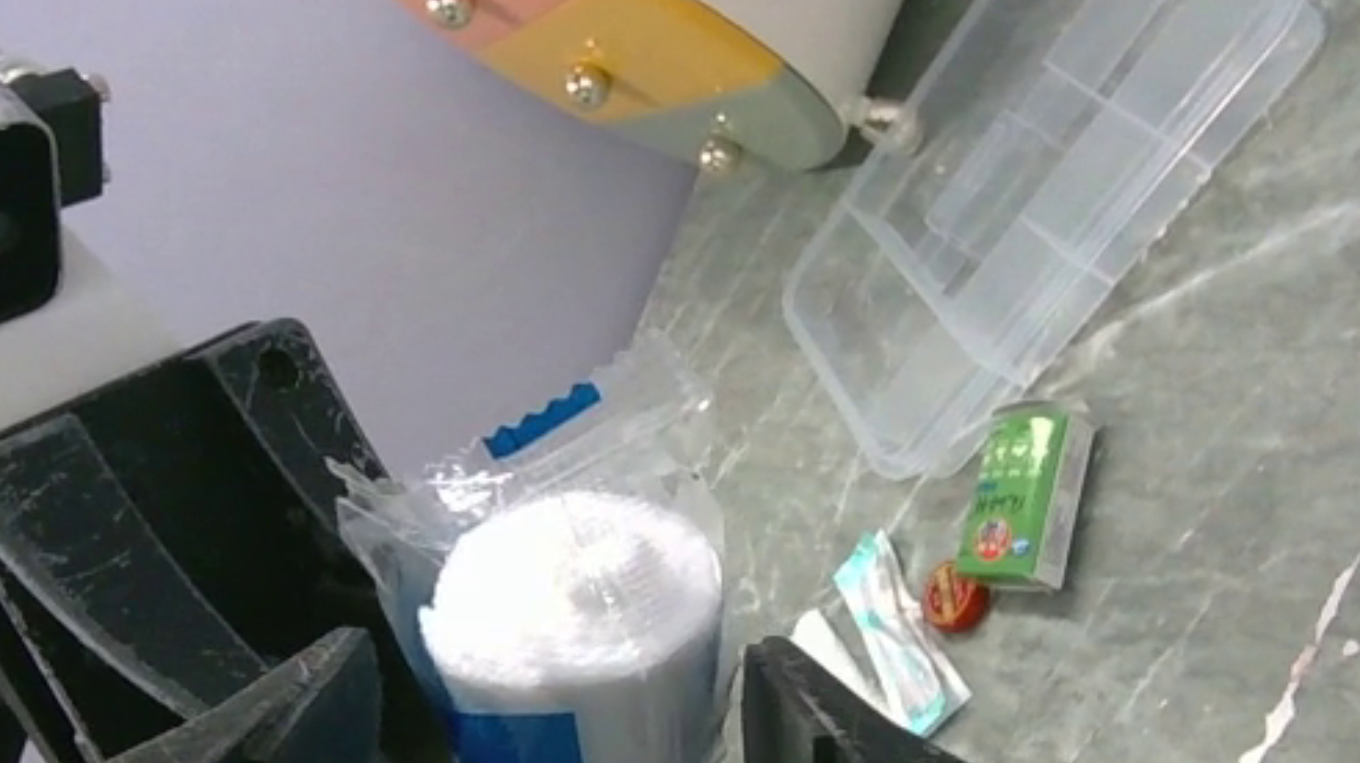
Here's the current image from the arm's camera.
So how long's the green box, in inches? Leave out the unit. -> 2.4
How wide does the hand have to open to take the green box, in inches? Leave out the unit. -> 1.3
